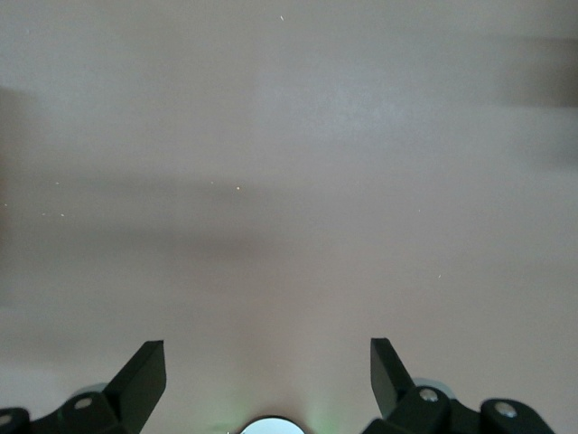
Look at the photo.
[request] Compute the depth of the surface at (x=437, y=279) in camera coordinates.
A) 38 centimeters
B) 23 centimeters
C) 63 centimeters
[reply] C)
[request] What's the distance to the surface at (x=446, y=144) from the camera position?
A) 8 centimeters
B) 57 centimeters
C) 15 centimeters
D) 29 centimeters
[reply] B)
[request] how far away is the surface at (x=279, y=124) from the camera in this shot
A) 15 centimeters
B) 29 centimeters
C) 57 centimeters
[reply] C)
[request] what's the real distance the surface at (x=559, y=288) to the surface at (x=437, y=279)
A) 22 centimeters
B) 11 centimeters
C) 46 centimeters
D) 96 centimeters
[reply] A)
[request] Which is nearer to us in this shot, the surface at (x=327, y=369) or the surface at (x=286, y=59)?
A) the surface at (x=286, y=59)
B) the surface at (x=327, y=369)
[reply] A)
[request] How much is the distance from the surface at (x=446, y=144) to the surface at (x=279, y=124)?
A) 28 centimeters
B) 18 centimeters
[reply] A)
